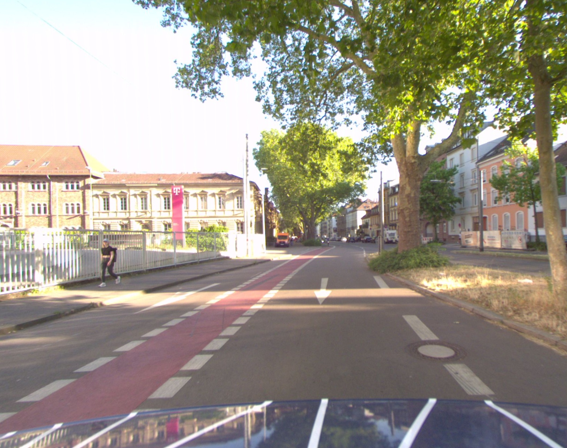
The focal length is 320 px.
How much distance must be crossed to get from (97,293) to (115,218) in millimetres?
45154

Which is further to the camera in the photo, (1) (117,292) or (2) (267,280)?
(2) (267,280)

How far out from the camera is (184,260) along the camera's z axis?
1970 centimetres

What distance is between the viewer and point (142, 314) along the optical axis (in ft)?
27.5

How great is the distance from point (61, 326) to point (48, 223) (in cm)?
5363

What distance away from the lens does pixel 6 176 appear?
174ft

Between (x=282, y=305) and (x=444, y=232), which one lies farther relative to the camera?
(x=444, y=232)

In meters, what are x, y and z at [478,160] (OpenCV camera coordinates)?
(28.00, -9.09, 42.49)

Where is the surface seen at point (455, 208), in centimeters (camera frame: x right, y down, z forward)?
(2833, -258, 4890)

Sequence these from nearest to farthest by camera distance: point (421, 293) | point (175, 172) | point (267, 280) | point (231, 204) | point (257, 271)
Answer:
point (421, 293) < point (267, 280) < point (257, 271) < point (231, 204) < point (175, 172)

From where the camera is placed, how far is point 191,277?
15.0m

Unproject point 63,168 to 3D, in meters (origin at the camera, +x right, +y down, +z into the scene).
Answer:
(-32.40, -8.12, 53.37)

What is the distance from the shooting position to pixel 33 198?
52711 millimetres

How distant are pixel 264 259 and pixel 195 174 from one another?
3530cm

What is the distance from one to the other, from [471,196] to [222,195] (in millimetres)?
37976

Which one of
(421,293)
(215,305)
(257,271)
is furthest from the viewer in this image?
(257,271)

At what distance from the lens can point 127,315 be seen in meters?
8.25

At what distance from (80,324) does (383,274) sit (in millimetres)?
9545

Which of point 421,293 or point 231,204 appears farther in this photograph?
point 231,204

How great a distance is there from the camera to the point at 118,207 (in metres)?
52.3

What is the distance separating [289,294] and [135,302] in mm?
4486

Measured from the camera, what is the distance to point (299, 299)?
28.8ft

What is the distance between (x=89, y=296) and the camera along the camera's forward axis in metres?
10.7
